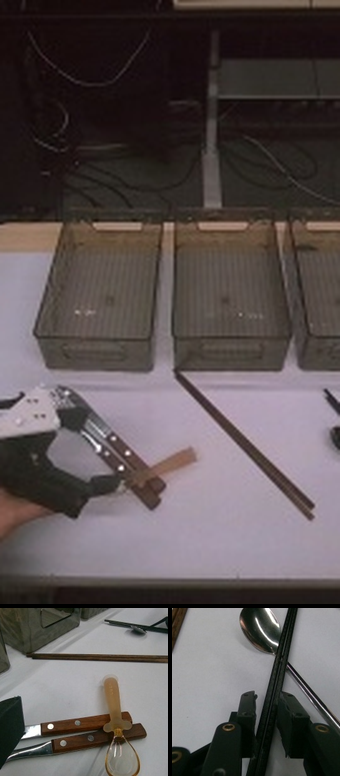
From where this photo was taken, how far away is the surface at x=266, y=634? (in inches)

5.5 inches

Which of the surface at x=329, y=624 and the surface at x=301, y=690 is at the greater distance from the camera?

The surface at x=329, y=624

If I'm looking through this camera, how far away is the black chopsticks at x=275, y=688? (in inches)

4.8 inches

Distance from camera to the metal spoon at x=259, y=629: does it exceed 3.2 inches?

Yes

